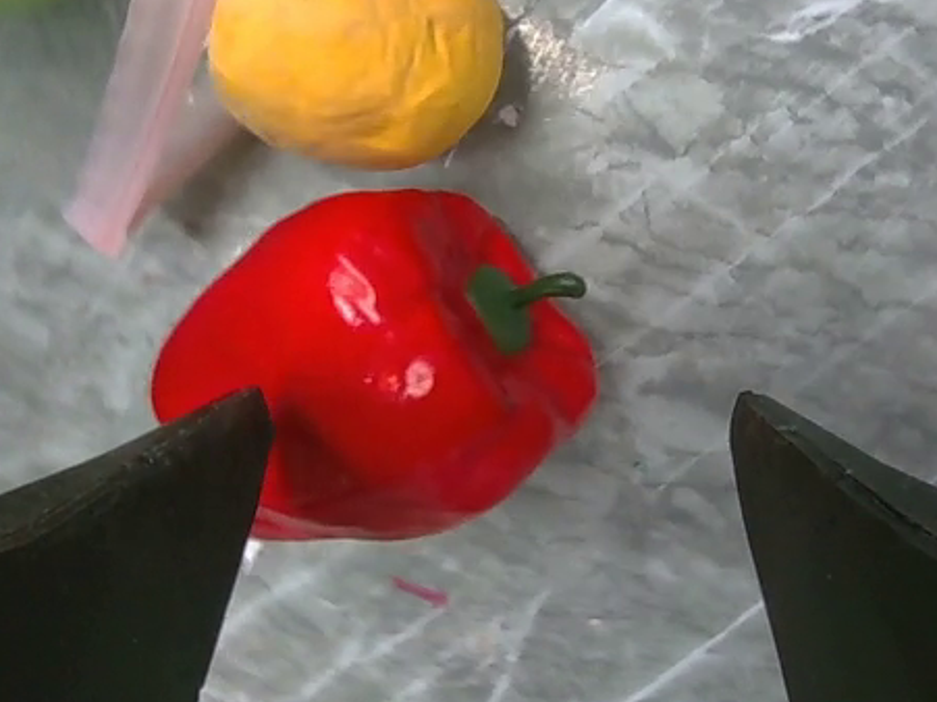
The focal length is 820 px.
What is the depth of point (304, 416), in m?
0.150
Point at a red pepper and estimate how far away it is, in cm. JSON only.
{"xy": [375, 364], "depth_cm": 14.5}
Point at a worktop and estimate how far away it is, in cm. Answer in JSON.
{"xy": [842, 131], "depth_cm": 19.6}
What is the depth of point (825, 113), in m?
0.196
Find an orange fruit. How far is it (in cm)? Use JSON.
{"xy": [358, 21], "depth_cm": 15.2}
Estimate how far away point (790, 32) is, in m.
0.194
